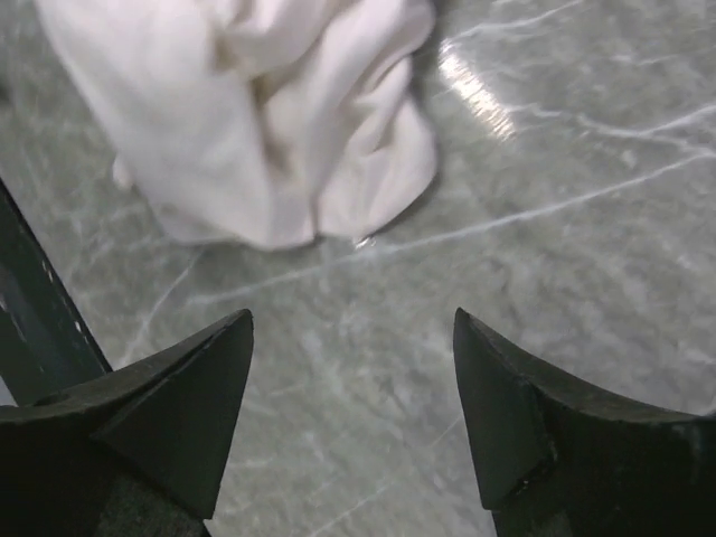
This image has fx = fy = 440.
In this image, the depth of point <535, 236> is roughly 241 mm.
Between point <210, 178> and point <529, 394>, the one lying at greater depth is point <210, 178>.
Judging by eye, point <582, 415> is 64 mm from the camera.
Between point <493, 93> and point <208, 414>, the one that lies farther from the camera is point <493, 93>.
The z-distance from the camera to point <358, 141> is 263 mm.
As the crow flies, point <493, 93> to point <529, 394> is 204 mm.
